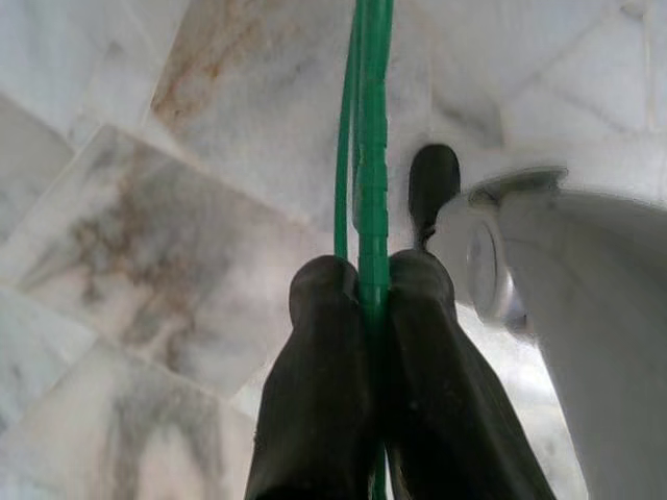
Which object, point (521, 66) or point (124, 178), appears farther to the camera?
point (124, 178)

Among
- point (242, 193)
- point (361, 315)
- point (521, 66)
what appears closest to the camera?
point (361, 315)

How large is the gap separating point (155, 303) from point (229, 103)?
0.338 meters

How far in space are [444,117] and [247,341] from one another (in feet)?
1.478

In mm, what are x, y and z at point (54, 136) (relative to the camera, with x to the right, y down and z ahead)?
(-443, -186, 644)

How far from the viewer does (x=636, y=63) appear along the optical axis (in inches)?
21.34

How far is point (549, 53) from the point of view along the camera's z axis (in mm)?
546

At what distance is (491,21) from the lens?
1.781ft

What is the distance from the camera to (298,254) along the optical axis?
63.9 cm

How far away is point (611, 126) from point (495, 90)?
6.41 inches

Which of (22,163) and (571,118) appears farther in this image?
(22,163)

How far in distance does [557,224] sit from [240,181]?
0.507m

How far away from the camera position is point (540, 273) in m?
0.189

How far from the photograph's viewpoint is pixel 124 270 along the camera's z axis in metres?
0.670

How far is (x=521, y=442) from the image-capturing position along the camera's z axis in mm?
60

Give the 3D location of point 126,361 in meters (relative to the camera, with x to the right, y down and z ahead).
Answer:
(-0.354, 0.178, 0.695)

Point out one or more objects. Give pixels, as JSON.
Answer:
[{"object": "green hanger", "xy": [365, 124]}]

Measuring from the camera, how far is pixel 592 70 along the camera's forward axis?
21.52 inches
